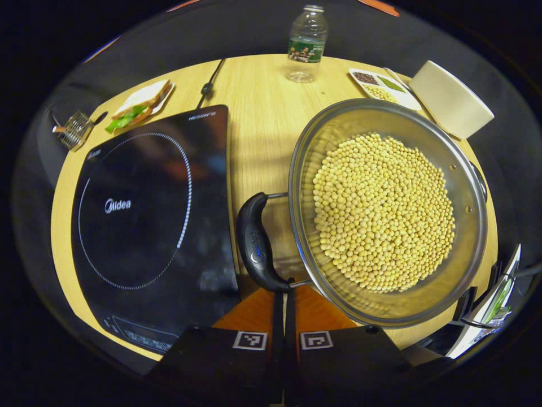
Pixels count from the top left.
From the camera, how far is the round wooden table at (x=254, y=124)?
21.3 cm
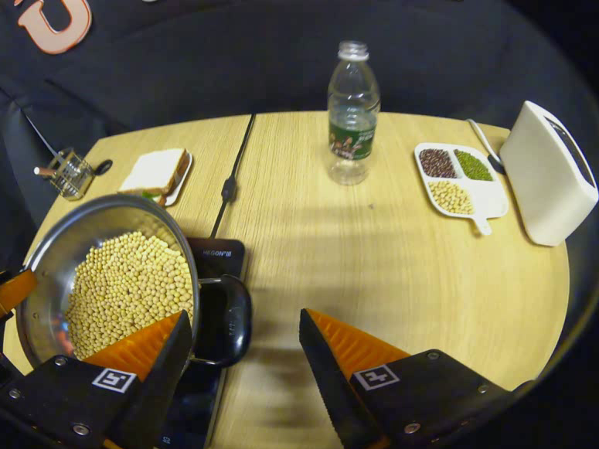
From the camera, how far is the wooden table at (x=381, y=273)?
29.0 cm
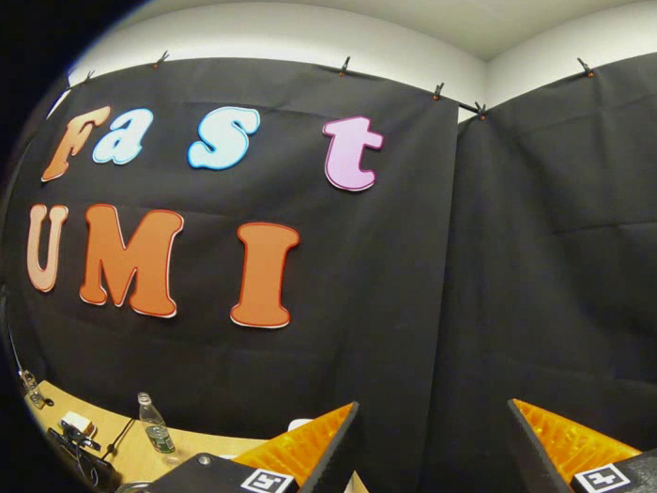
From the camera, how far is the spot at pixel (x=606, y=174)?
40.5 cm
